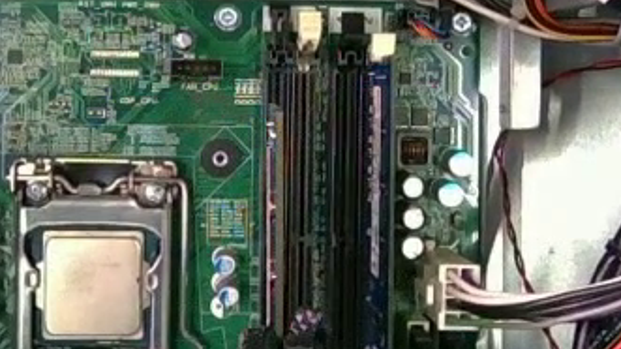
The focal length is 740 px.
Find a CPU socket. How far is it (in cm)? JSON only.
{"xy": [96, 218], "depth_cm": 22.2}
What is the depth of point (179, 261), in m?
0.23
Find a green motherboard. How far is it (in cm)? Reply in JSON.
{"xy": [8, 216], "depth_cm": 22.6}
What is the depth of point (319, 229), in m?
0.22
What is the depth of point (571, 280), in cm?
24.4
